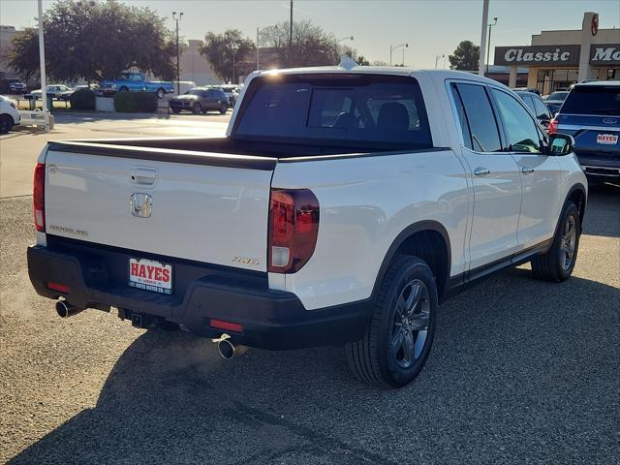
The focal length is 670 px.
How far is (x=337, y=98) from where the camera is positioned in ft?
16.4

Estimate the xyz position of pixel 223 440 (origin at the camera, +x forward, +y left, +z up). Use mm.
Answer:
(3461, 446, -1069)

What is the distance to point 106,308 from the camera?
385cm

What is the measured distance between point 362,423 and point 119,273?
160cm

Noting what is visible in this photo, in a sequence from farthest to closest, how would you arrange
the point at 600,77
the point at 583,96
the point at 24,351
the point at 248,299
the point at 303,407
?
the point at 600,77
the point at 583,96
the point at 24,351
the point at 303,407
the point at 248,299

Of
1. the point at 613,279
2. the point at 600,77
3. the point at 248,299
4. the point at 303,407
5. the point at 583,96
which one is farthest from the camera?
the point at 600,77

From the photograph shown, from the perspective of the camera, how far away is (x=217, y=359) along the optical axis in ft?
14.8

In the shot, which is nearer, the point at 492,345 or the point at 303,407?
the point at 303,407

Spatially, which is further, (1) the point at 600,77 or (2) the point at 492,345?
(1) the point at 600,77

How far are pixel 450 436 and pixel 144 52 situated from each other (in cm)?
5722

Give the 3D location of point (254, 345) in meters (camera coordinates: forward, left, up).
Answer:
(3.39, 0.28, -0.57)

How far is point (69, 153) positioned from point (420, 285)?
2.25 m

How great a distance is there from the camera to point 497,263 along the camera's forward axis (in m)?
5.22

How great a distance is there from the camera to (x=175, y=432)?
11.6 ft

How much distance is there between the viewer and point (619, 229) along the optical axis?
957cm

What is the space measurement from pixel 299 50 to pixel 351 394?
250 feet

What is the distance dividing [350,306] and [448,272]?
1230 millimetres

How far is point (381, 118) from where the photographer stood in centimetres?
482

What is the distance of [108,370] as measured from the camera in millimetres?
4305

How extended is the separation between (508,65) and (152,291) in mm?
53273

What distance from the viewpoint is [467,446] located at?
3.46 m

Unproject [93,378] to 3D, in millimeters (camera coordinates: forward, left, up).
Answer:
(4176, 1343, -905)

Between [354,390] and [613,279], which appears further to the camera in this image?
[613,279]
